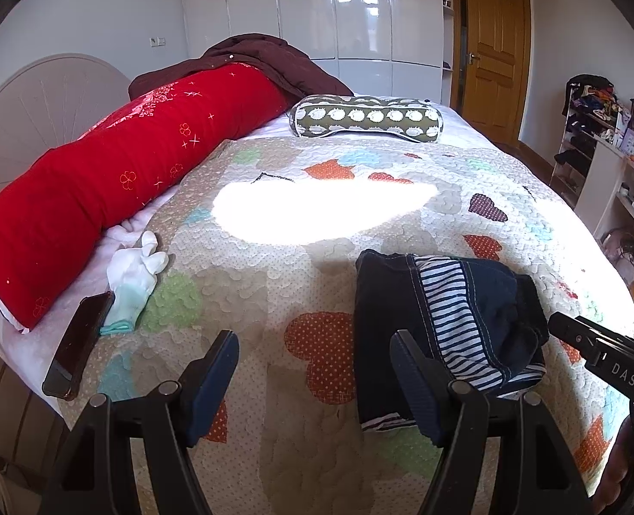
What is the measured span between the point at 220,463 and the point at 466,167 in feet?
2.121

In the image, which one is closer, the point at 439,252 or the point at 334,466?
the point at 334,466

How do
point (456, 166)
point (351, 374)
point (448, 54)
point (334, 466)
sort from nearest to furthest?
point (334, 466)
point (351, 374)
point (456, 166)
point (448, 54)

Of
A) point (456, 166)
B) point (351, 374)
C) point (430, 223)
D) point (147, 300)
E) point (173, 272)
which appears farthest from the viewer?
point (456, 166)

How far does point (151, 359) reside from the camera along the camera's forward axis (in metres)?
0.210

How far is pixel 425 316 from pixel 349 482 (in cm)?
14.0

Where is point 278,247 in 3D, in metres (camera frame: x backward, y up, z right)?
(-0.325, 0.013, -0.048)

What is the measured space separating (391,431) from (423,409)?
0.401ft

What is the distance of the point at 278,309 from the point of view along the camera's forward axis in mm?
260

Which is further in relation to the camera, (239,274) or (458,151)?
(458,151)

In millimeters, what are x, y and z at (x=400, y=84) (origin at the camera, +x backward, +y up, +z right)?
(-1683, 1362, 661)

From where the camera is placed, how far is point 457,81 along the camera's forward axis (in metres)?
1.984

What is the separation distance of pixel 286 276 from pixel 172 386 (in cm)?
22.3

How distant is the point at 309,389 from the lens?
0.636 ft

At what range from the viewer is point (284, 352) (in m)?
0.221

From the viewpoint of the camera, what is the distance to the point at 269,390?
19.4cm

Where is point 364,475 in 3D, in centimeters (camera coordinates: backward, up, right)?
(-14.2, -15.8, 3.5)

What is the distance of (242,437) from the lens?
16.4 centimetres

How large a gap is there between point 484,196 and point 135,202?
638mm

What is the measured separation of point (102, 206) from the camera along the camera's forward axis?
1.076 feet

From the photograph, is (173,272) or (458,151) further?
(458,151)

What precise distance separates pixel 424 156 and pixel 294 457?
1.963 feet

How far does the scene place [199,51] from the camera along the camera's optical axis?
1579 millimetres
